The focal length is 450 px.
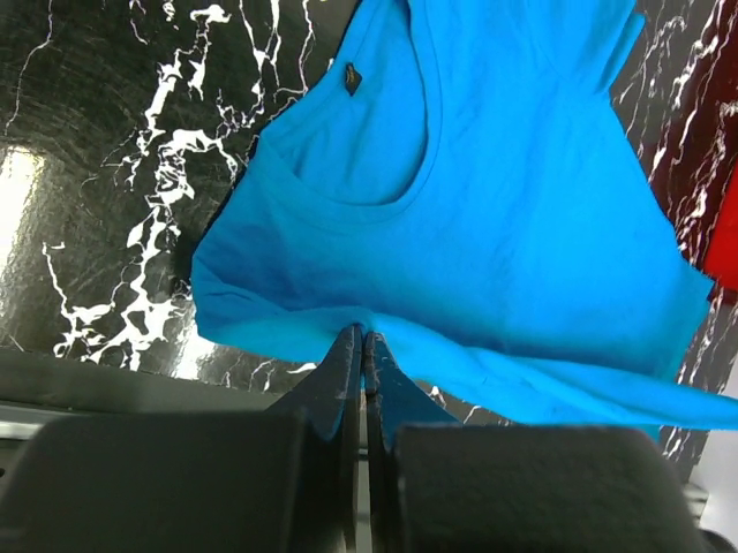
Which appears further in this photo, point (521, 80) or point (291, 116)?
point (521, 80)

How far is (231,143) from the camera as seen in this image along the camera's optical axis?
0.957 feet

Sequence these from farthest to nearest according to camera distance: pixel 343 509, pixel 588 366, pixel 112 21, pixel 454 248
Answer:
pixel 588 366, pixel 454 248, pixel 112 21, pixel 343 509

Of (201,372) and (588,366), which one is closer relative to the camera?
(201,372)

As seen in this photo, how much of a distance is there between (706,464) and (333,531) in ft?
3.166

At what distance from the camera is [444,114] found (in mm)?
366

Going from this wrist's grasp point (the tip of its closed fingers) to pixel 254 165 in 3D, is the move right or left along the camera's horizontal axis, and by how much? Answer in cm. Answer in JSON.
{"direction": "left", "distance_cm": 7.6}

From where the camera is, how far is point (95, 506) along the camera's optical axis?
0.030 metres

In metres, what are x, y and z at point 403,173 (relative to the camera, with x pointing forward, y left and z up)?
(0.357, -0.026, 0.085)

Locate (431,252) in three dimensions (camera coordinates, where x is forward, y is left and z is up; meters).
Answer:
(0.386, -0.052, 0.024)

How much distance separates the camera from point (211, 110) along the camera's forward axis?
0.282 m

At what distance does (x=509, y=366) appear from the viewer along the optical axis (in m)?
0.423

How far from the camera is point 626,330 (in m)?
0.541

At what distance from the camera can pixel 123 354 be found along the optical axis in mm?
283

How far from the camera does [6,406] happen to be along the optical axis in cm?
25.7

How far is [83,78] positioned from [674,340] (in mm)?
686

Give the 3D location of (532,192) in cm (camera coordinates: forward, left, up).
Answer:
(42.9, -15.5, 8.4)

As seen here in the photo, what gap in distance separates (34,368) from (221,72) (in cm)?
21.1

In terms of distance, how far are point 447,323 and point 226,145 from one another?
236 mm

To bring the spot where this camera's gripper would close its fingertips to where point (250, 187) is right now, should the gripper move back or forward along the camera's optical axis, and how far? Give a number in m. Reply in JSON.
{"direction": "forward", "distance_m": 0.152}

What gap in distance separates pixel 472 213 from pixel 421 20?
159 millimetres

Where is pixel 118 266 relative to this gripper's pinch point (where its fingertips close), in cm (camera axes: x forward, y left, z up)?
(12.3, 15.2, 2.8)

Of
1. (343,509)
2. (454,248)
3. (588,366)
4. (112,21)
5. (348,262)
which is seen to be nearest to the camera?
(343,509)

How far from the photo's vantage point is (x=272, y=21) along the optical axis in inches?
11.44

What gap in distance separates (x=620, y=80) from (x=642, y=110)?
52 millimetres

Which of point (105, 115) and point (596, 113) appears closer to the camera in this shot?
point (105, 115)

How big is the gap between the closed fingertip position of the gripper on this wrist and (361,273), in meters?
0.206
